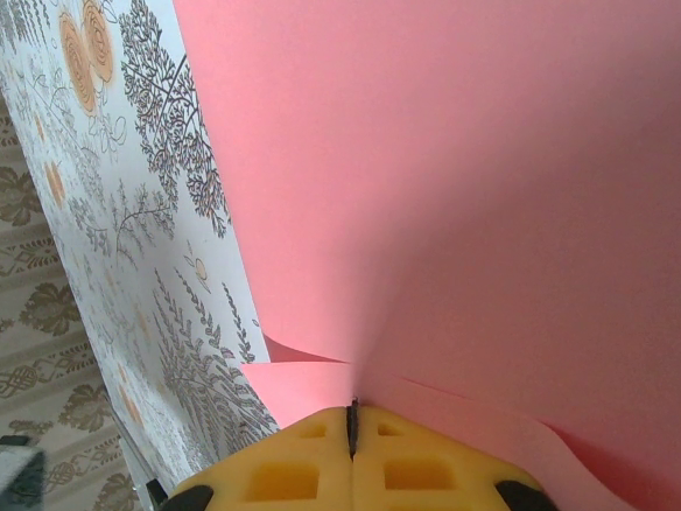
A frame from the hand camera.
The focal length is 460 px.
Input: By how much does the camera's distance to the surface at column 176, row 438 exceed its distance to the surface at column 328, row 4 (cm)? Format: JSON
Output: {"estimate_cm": 21.1}
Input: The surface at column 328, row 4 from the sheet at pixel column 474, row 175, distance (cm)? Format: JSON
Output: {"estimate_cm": 3.4}
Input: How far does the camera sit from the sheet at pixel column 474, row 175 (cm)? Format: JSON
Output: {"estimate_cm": 5.7}
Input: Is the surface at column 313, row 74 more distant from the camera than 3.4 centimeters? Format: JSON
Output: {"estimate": true}
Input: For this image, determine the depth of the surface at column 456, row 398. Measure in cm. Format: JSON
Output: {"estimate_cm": 7.2}
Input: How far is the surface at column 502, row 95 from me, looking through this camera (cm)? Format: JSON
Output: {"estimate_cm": 5.1}
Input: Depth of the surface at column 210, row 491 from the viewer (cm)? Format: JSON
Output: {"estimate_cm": 6.1}
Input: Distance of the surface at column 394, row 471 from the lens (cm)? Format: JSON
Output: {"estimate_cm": 7.0}
